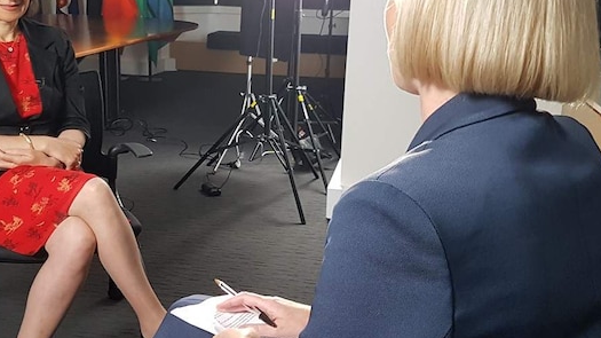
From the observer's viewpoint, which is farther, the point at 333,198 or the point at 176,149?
the point at 176,149

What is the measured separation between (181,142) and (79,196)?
8.76 ft

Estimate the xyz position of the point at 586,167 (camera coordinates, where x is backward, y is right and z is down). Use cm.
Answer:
(-84, 32, 0)

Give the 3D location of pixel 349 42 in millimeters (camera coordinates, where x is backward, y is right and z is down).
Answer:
(-3080, 207, -533)

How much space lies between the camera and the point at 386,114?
3130mm

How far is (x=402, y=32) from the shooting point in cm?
82

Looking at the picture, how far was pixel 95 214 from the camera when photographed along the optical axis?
1900 millimetres

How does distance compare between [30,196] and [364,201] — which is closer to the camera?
[364,201]

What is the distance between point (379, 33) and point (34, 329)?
71.8 inches

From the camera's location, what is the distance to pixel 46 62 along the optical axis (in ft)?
7.01

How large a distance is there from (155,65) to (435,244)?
6556 millimetres

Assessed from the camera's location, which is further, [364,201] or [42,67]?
[42,67]

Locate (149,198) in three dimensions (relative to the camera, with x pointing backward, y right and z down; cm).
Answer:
(-348, -73, 14)

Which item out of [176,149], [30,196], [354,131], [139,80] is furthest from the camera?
[139,80]

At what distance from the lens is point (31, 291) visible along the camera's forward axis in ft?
6.09

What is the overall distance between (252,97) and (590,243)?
2864 millimetres

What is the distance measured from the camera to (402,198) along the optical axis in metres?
0.71

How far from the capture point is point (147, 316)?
198 cm

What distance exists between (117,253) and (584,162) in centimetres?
137

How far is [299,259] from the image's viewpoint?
113 inches

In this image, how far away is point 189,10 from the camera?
7.18 meters

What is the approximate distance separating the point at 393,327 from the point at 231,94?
5.60 meters

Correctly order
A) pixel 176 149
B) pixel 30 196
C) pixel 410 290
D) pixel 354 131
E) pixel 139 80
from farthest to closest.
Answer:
pixel 139 80 > pixel 176 149 > pixel 354 131 > pixel 30 196 > pixel 410 290
